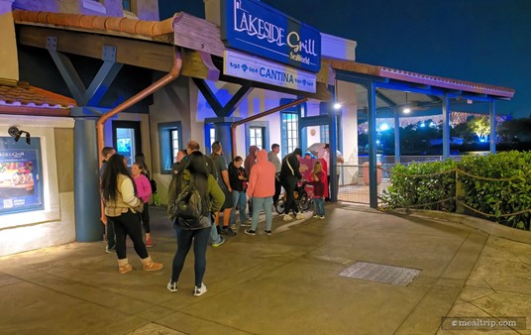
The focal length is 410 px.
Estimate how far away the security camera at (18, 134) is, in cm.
639.1
